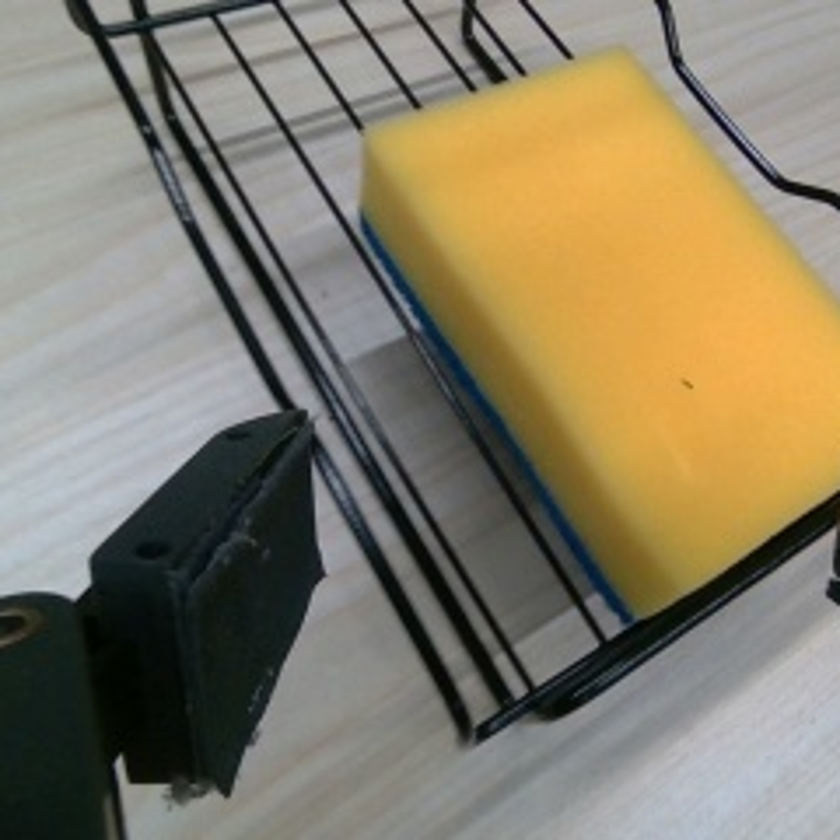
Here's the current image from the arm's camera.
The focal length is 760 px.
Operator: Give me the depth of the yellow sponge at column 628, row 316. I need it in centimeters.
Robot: Estimated at 14.7 cm.
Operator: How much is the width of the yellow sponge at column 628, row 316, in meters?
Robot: It's about 0.074 m across.
